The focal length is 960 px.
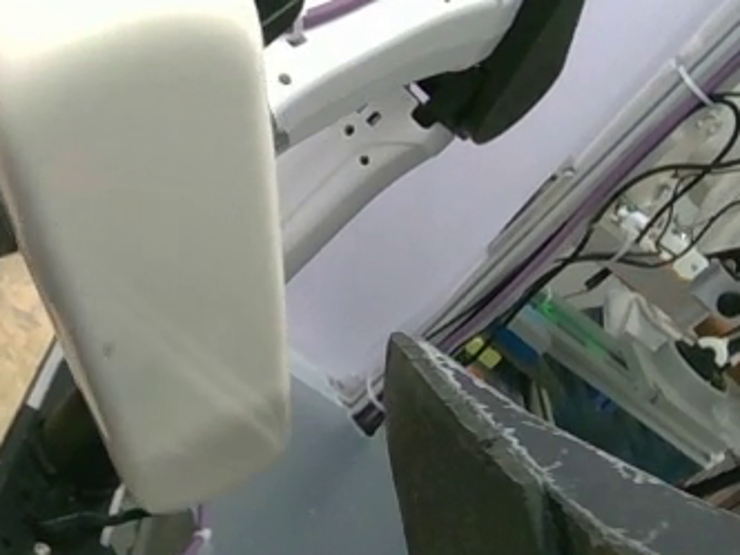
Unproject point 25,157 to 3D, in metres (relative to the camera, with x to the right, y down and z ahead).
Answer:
(-0.031, -0.011, 0.082)

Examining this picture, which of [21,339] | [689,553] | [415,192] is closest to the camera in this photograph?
[689,553]

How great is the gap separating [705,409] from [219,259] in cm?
152.0

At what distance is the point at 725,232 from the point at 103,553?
617 millimetres

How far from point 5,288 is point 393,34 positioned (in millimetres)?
438

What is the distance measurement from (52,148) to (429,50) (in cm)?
36.2

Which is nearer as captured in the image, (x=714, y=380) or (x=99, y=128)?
(x=99, y=128)

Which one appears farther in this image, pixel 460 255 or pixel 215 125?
pixel 460 255

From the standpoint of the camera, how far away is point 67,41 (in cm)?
7.6

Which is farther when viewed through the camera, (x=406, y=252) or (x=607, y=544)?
(x=406, y=252)

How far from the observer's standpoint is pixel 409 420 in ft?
0.444

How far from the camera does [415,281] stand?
2.979 ft

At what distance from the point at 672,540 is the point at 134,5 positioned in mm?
60

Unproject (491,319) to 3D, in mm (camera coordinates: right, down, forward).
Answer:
(102, 35, 878)

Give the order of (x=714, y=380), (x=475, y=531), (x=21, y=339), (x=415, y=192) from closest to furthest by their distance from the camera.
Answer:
1. (x=475, y=531)
2. (x=21, y=339)
3. (x=415, y=192)
4. (x=714, y=380)

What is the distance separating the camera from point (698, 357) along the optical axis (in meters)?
1.493

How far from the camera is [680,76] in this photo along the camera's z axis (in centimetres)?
78.1

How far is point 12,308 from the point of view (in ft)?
2.313

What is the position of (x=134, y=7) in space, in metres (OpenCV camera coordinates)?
(-0.020, -0.023, 0.077)

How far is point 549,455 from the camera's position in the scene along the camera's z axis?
0.331 ft

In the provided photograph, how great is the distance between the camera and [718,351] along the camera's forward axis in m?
1.486

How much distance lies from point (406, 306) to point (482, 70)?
0.456 m

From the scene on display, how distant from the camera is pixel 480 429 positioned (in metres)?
0.108
